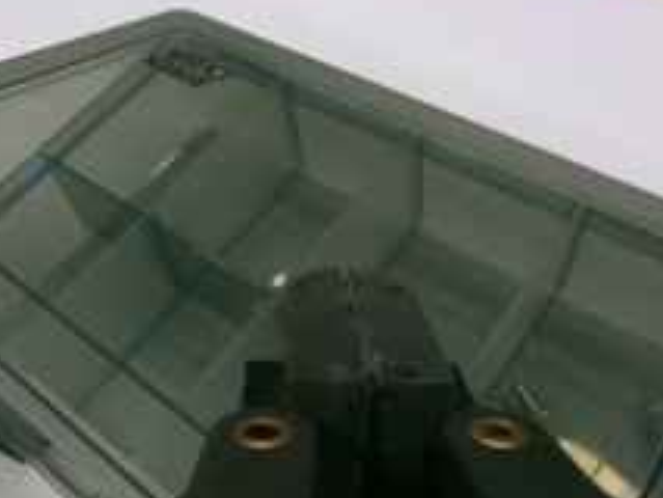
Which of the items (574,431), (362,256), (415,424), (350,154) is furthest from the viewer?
(350,154)

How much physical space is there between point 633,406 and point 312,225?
0.363ft

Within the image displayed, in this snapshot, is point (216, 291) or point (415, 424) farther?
point (216, 291)

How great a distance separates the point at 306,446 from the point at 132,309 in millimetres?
143

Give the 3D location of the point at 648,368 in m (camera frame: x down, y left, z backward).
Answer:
(0.033, -0.086, -0.188)

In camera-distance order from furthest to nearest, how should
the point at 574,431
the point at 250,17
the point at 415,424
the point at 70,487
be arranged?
the point at 250,17, the point at 574,431, the point at 70,487, the point at 415,424

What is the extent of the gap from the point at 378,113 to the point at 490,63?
0.296ft

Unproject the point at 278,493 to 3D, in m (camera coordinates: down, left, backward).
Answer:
(0.022, 0.005, -0.060)

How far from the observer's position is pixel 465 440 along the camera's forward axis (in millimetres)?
70

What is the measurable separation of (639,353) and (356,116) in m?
0.104

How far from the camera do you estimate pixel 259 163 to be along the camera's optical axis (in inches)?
8.76

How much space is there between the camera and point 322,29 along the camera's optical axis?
11.52 inches

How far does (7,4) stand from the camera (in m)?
0.331

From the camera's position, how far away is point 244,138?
8.26 inches

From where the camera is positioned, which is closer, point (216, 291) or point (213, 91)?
point (216, 291)

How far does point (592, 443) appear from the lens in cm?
17.7

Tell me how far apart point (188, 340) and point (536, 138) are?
0.456ft

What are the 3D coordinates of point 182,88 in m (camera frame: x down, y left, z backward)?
(-0.055, 0.051, -0.231)

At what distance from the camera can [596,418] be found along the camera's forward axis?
18.2cm

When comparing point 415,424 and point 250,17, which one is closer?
point 415,424

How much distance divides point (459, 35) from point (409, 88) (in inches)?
1.42

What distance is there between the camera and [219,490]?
6.1 cm

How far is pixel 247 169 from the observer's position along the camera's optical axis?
21.9 cm
